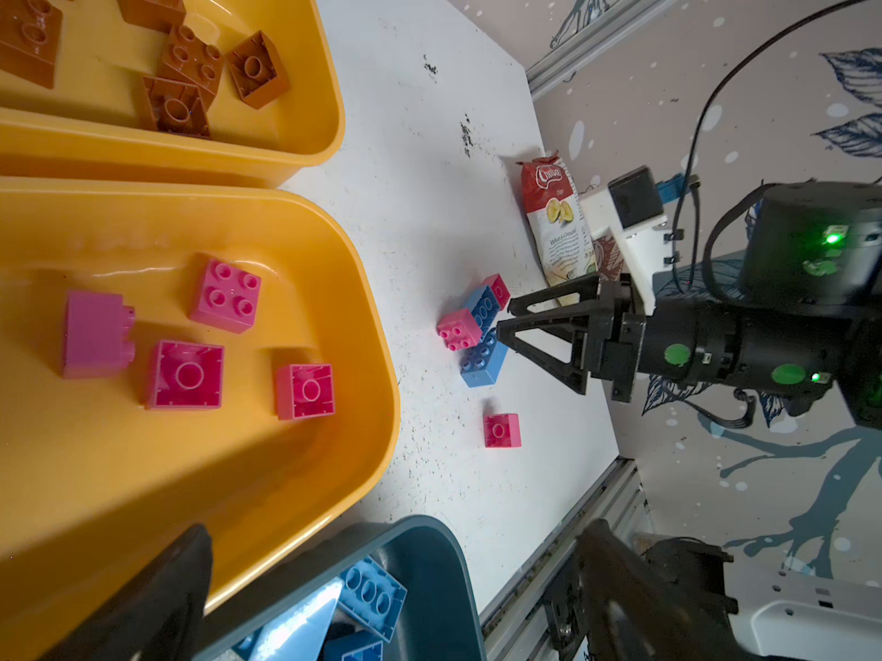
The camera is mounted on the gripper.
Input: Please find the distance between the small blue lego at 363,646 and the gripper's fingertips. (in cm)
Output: It's 18.5 centimetres.
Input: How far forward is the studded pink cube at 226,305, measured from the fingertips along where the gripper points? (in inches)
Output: 5.4 inches more.
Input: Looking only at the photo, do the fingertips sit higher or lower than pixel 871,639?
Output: In the photo, the fingertips appear higher than pixel 871,639.
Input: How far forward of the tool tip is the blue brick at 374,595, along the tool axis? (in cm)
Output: The blue brick at 374,595 is 8.9 centimetres ahead.
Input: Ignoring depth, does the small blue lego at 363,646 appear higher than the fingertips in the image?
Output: No.
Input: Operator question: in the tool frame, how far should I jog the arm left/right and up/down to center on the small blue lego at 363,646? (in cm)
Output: The gripper should go 1.7 centimetres left and 17.5 centimetres down.
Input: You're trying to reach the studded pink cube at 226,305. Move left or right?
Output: Going by the photo, left.
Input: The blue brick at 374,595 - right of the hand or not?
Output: No
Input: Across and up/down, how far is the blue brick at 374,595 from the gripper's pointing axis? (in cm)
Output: The alignment correction needed for the blue brick at 374,595 in the gripper frame is 1.2 centimetres left and 18.0 centimetres down.
